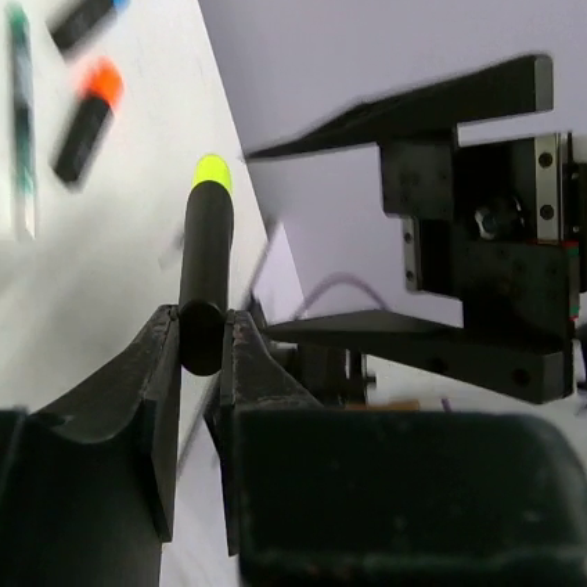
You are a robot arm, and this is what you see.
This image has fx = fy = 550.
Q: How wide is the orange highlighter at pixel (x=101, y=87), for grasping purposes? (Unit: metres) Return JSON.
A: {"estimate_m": 0.024}
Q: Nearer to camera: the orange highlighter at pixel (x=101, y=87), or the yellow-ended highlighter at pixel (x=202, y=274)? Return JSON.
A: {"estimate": "yellow-ended highlighter"}
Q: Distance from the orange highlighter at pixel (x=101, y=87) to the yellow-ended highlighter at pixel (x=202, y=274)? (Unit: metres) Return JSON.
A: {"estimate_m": 0.291}
